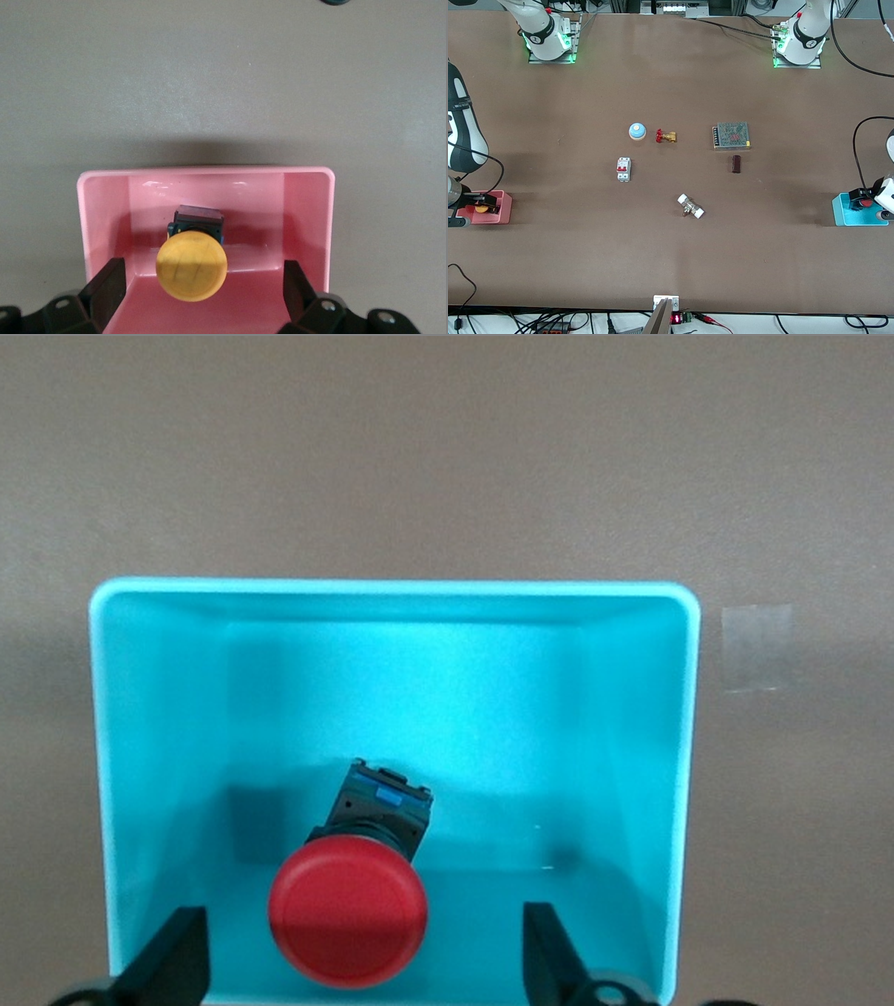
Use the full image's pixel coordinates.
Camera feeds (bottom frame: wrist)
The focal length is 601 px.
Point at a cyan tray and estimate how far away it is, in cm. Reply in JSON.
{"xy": [153, 722], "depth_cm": 16.2}
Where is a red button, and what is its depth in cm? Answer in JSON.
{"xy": [348, 911], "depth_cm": 13.9}
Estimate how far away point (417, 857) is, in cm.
21.7
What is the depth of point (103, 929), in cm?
22.6
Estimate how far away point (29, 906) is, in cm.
22.5
